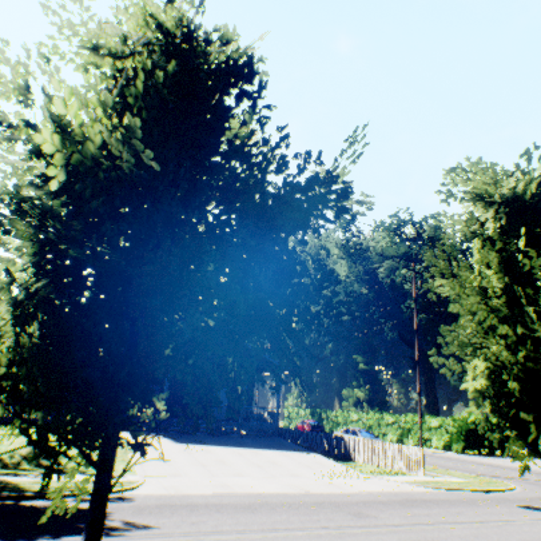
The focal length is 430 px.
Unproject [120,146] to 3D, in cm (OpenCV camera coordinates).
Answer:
(-115, -98, 331)

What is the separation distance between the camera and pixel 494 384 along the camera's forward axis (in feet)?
22.5

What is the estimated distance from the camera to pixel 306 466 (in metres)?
20.6

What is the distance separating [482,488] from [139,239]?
19.2 m

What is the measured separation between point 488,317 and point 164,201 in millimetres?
5460

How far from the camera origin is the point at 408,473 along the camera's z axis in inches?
863

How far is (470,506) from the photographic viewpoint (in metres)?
14.3

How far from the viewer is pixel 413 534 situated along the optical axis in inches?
413

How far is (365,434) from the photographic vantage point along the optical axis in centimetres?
3136

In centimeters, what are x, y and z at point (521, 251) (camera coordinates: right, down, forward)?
(410, -32, 672)

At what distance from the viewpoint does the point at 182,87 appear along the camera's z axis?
4353 millimetres

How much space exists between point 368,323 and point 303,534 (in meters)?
66.5

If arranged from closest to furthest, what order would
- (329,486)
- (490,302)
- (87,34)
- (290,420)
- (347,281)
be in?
(87,34) < (490,302) < (329,486) < (290,420) < (347,281)

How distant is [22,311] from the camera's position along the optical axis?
379cm

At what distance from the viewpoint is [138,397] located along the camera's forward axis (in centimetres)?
381

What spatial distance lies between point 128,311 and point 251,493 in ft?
40.4

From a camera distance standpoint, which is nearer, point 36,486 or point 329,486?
point 36,486

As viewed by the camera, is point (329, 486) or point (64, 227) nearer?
point (64, 227)

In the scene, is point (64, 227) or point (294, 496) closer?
point (64, 227)

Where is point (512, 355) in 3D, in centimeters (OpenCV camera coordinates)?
(375, 129, 655)

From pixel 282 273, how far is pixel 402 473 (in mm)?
20297

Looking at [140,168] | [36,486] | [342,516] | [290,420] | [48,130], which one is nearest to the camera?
[48,130]

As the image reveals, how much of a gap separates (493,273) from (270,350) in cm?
473
